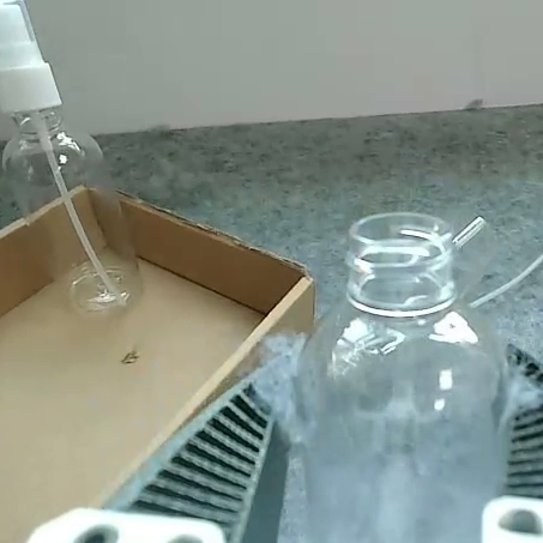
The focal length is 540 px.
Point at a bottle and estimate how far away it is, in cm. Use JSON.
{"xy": [55, 175], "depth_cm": 23.3}
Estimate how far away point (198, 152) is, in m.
0.41
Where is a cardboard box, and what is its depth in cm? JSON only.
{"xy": [79, 416], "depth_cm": 23.7}
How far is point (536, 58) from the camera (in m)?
0.45
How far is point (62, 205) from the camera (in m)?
0.24
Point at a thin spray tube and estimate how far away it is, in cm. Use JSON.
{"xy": [42, 128], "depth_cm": 22.4}
